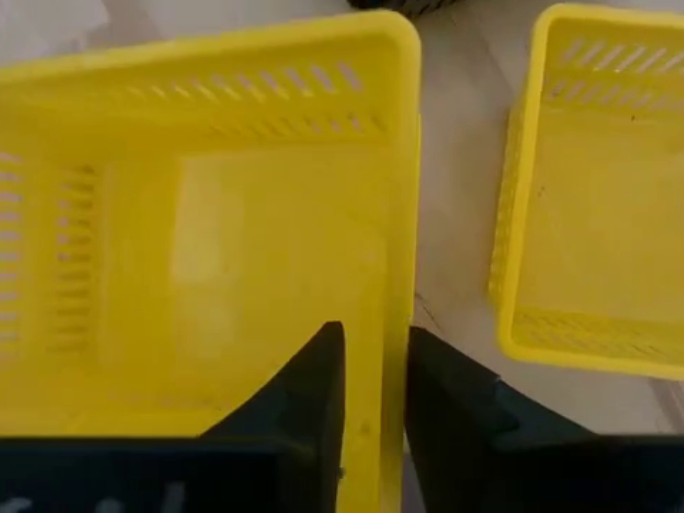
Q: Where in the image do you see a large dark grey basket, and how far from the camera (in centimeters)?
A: This image doesn't seem to have a large dark grey basket in it.
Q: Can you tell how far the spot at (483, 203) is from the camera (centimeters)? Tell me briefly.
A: 20.7 cm.
